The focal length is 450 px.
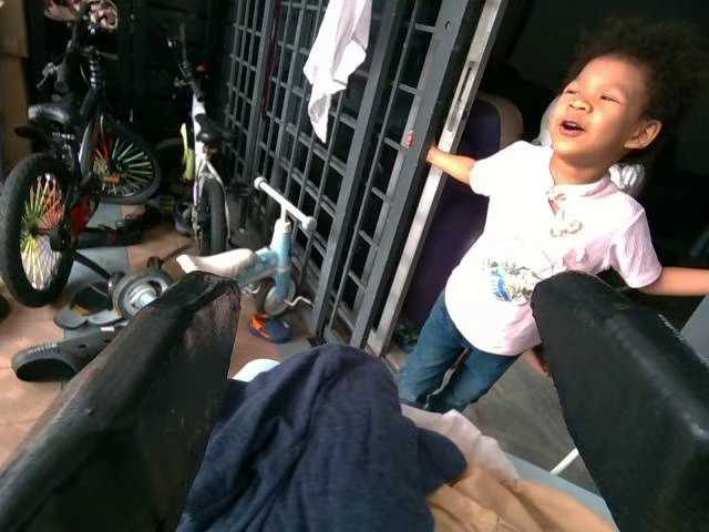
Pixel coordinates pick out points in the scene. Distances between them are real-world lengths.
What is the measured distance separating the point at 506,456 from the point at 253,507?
254 mm

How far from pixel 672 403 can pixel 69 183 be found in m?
1.506

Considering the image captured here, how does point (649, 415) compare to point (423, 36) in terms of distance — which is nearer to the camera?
point (649, 415)

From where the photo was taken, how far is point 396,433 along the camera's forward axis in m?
0.276

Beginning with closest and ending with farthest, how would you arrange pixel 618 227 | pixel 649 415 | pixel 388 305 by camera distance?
pixel 649 415 < pixel 618 227 < pixel 388 305

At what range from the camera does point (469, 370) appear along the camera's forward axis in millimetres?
1067

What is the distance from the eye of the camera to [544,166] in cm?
84.7

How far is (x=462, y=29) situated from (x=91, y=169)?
112.7cm

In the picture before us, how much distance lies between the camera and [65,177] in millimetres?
1269

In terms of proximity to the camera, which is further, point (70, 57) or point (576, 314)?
point (70, 57)

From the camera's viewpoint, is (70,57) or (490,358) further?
(70,57)

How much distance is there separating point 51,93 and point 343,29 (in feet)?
3.932

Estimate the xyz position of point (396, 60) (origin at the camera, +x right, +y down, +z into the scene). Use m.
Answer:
(0.099, -0.480, 1.080)

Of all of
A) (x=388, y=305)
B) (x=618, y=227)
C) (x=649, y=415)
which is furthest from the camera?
(x=388, y=305)

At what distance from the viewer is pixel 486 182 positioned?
0.923 m

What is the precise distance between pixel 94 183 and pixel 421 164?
102.9 cm

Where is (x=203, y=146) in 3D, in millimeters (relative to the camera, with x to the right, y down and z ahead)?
(-491, -370, 1464)

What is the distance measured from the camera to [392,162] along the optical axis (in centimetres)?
114.1

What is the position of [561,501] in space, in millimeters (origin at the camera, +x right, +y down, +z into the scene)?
(133, 155, 291)

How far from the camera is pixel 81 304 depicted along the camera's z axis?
4.001 ft

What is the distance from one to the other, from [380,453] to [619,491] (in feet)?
0.666

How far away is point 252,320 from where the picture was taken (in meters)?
1.328

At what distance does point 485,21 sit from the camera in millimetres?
990
